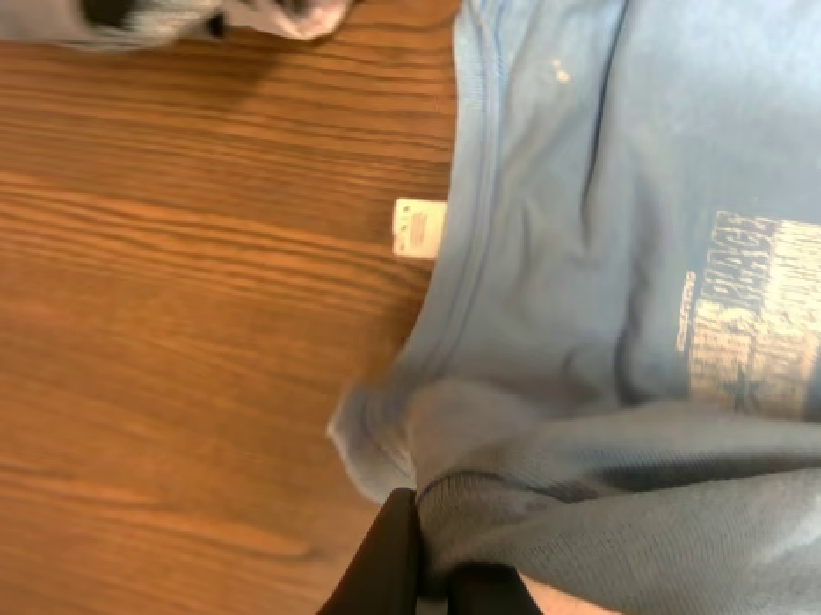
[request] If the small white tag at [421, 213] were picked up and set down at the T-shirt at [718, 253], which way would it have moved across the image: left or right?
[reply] Right.
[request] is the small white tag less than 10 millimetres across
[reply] No.
